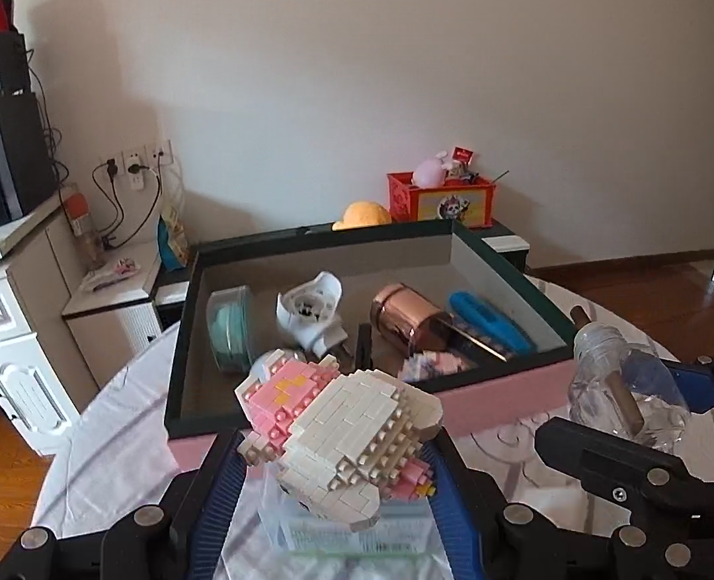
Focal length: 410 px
point (61, 81) distance to camera: 962 millimetres
point (390, 401) distance to camera: 100 millimetres
point (629, 372) distance to camera: 137 millimetres
point (415, 139) distance to camera: 1419 millimetres
